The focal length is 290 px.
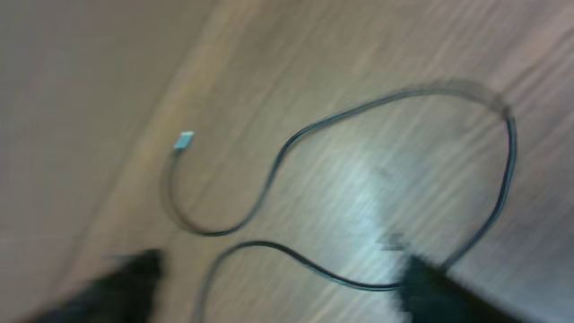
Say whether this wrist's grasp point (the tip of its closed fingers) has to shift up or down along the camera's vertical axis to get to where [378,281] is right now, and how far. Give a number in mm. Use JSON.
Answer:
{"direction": "down", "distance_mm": 87}

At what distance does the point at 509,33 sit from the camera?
0.878 ft

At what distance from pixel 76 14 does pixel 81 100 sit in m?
0.112

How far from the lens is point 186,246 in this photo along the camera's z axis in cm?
40.6

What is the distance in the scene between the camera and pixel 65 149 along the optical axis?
430mm

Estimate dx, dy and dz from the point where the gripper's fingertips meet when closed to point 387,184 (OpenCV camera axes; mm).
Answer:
(106, -10, 204)

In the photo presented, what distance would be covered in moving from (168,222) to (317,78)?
296 mm

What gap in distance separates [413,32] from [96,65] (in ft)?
1.347

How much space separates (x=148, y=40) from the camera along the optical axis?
42.5cm

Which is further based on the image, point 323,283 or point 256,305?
point 256,305

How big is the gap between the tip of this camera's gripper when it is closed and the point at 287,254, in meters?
0.255

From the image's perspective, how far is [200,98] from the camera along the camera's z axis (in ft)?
1.414

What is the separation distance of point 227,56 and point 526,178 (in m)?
0.376

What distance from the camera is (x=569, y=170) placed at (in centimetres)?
23.7

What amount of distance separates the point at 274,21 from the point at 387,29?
151 millimetres

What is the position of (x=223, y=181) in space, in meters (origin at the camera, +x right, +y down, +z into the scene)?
(-0.082, 0.029, 0.392)

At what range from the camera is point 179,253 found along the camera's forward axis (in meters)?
0.410

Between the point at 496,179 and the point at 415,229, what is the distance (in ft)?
0.272

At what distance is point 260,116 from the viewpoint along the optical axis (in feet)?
1.244

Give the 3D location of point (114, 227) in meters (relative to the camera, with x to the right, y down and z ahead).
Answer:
(-0.283, 0.112, 0.481)

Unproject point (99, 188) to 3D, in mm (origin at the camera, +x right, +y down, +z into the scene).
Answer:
(-315, 49, 490)

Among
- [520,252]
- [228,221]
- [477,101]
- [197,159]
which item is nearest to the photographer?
[520,252]

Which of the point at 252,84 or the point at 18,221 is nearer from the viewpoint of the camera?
the point at 252,84

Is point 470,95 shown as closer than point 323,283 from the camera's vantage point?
Yes

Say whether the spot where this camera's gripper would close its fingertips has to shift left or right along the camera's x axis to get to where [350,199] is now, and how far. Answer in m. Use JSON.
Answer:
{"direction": "right", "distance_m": 0.071}

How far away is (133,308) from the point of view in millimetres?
78

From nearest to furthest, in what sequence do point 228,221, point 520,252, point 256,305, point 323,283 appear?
point 520,252 → point 323,283 → point 256,305 → point 228,221
